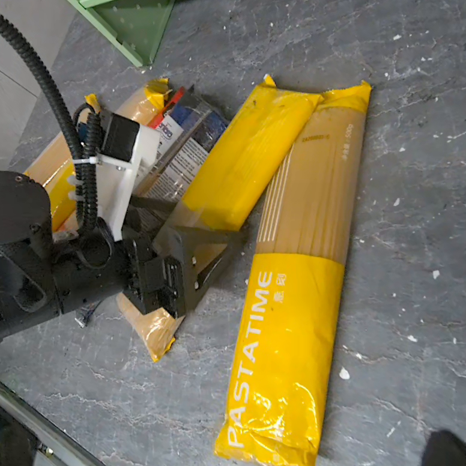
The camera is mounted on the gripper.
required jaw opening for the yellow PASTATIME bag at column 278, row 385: 75 mm
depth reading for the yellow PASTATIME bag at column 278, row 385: 300 mm
